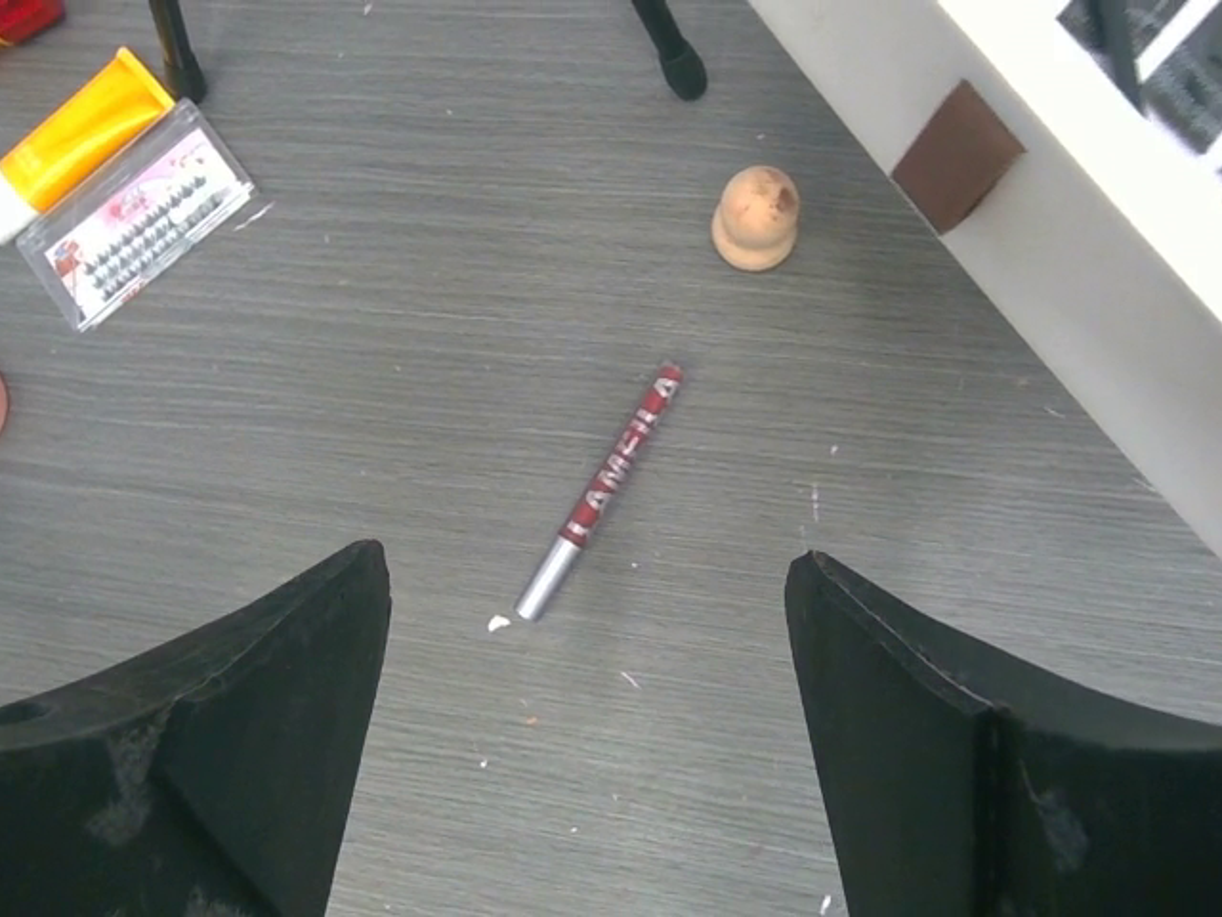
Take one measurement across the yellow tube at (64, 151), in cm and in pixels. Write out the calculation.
Real size ≈ 3.4 cm
Endpoints: (40, 124), (86, 175)
Size in the image = sqrt((86 - 40)^2 + (175 - 124)^2) = 69 px
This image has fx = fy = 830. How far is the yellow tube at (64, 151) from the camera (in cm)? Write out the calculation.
Distance from the camera = focal length * real size / size in the image = 830 * 3.4 / 69 = 40.9 cm
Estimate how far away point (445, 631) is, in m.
0.381
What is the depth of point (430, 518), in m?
0.388
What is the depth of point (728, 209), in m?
0.342
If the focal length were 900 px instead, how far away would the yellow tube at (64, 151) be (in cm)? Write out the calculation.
Distance from the camera = focal length * real size / size in the image = 900 * 3.4 / 69 = 44.3 cm
